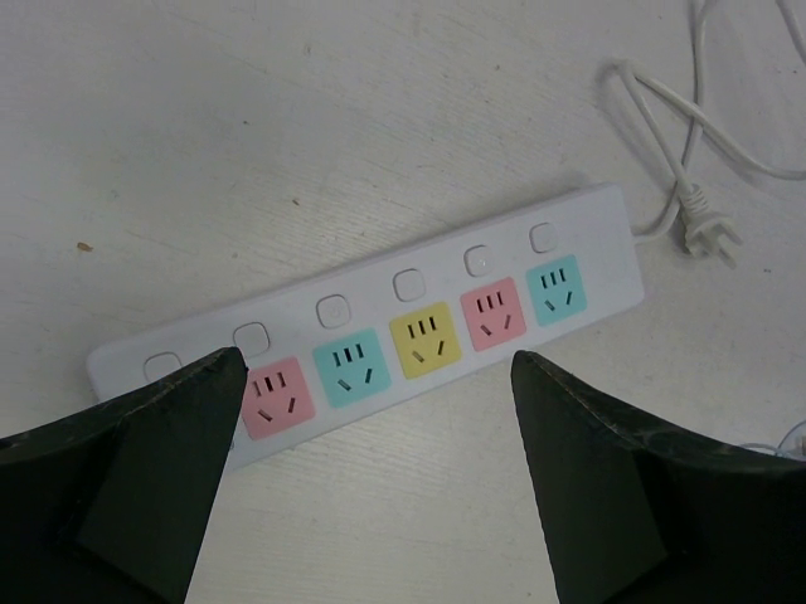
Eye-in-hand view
[request] If this photo were printed across a two-page spread, which page would the plug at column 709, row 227 be on, right or left?
a) left
b) right
[reply] b
[request] Gripper's trailing side when heading for the plug, camera view: right or left?
a) left
b) right
[reply] a
